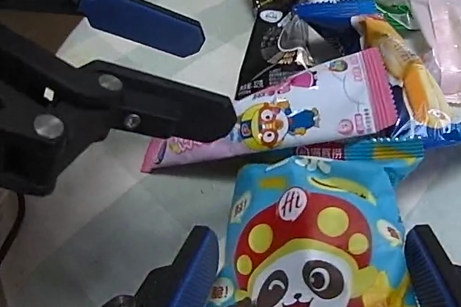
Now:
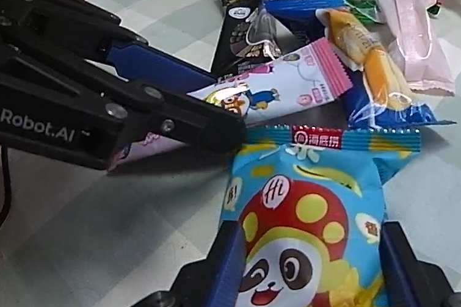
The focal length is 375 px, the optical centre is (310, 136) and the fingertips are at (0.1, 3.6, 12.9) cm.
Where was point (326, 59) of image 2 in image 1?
[375, 75]
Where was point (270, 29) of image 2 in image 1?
[303, 35]
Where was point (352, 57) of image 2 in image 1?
[391, 71]
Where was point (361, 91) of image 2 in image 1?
[401, 108]
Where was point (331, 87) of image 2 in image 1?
[374, 111]
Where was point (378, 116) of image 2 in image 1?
[418, 134]
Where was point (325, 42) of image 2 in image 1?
[365, 53]
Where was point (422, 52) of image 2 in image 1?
[458, 64]
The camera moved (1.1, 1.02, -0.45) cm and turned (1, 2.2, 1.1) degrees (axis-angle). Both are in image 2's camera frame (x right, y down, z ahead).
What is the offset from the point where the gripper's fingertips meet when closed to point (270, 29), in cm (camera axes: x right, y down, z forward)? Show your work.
Same point in image 1: (303, 35)
Lens distortion: small
Without the rotation = (303, 35) rotated by (-1, -2.2, -1.1) degrees = (287, 42)
Parallax in x = 287 - 270 = 17 px
Pixels from centre = 287 - 310 = -23 px
Depth = (focal length * move right - pixels from centre * move ahead) / parallax = (375 * 1.1 - (-23) * (-0.45)) / 17 = (412.5 - 10.35) / 17 = 402.15 / 17 = 23.7 cm
Right of the camera ~ -2.6 cm
Down from the camera ~ -7.0 cm
Offset = (right, down, depth) - fingertips = (-2.6, -7.0, 23.7) - (0.1, 3.6, 12.9) = (-2.7, -10.6, 10.8) cm
Would closing now pinch that exact spot? no
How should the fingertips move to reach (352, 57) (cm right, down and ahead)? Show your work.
Same point in image 1: (391, 71)
Lens distortion: small
Without the rotation = (391, 71) rotated by (-1, -2.2, -1.1) degrees = (375, 77)
Parallax in x = 375 - 352 = 23 px
Pixels from centre = 375 - 310 = 65 px
Depth = (focal length * move right - pixels from centre * move ahead) / parallax = (375 * 1.1 - 65 * (-0.45)) / 23 = (412.5 - (-29.25)) / 23 = 441.75 / 23 = 19.2 cm
Right of the camera = (x - centre x) * depth / focal length = (352 - 310) * 19.2 / 375 = 2.2 cm
Down from the camera = (y - centre y) * depth / focal length = (57 - 136) * 19.2 / 375 = -4.0 cm
Offset = (right, down, depth) - fingertips = (2.2, -4.0, 19.2) - (0.1, 3.6, 12.9) = (2.1, -7.6, 6.3) cm
Would closing now pinch that exact spot? no
